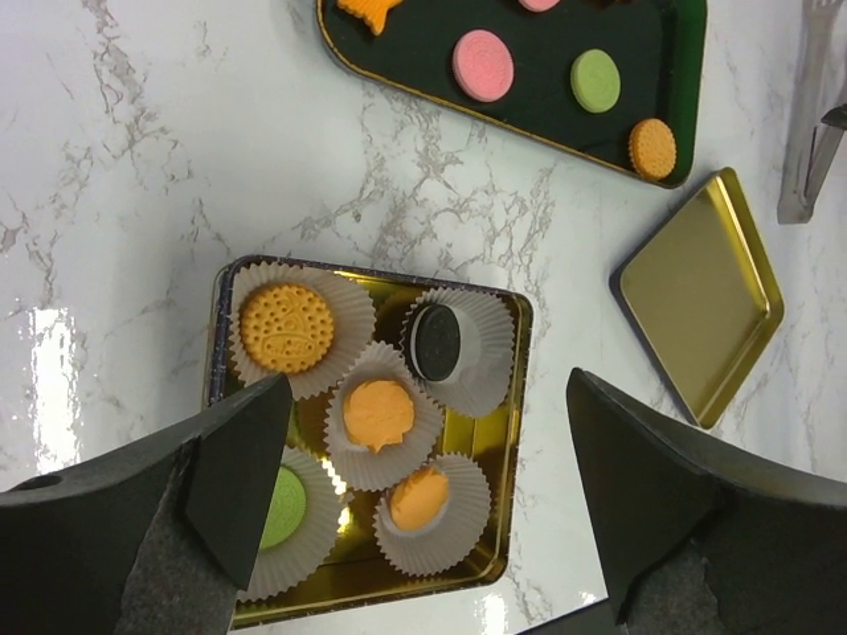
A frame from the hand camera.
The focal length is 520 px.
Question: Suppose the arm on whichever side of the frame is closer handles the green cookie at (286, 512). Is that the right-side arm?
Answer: no

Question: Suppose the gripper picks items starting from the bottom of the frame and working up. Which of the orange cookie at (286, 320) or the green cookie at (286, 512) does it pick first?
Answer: the green cookie

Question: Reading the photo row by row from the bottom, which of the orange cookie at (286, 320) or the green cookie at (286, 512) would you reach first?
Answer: the green cookie

